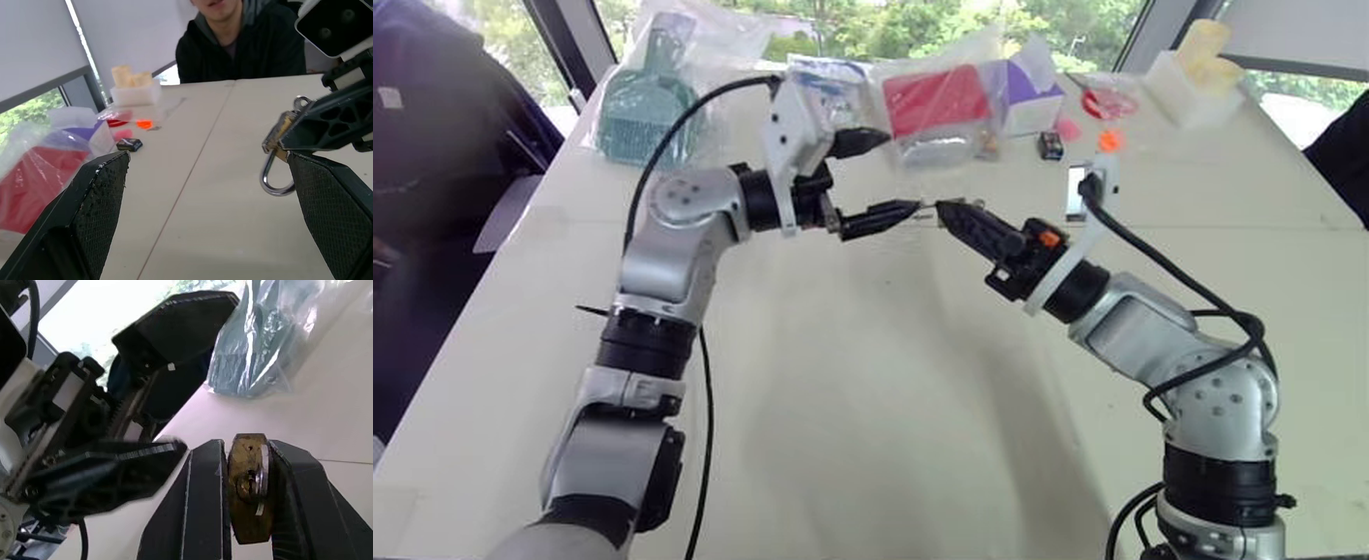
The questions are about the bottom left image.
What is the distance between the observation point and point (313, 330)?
541 millimetres

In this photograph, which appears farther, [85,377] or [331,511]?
[85,377]

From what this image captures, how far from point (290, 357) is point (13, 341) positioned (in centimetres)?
42.2

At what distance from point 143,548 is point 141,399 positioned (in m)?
0.142

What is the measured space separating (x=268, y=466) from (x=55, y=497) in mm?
97

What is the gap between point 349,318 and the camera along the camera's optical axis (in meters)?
0.492

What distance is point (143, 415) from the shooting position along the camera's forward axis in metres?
0.200

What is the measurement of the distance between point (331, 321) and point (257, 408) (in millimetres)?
158

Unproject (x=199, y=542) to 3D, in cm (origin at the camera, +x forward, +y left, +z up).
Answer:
(6.1, -0.2, -2.0)

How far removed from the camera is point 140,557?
6.3 centimetres

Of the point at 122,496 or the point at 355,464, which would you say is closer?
the point at 122,496

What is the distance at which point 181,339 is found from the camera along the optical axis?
0.586ft

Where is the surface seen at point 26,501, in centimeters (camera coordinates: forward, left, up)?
(15.0, 6.2, -3.2)

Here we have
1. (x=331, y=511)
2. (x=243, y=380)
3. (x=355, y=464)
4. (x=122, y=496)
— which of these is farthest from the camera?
(x=243, y=380)

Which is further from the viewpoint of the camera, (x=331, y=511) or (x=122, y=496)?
(x=122, y=496)

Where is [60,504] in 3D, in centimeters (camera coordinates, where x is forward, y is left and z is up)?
(15.2, 4.9, -3.3)

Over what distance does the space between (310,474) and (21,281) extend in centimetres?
17.6

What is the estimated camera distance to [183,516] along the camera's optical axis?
0.218ft

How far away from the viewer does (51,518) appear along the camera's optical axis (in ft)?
0.523

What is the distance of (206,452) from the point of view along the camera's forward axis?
0.084m

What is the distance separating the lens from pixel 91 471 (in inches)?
5.47

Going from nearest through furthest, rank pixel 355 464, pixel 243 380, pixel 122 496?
pixel 122 496, pixel 355 464, pixel 243 380

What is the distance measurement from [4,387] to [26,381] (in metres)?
0.012
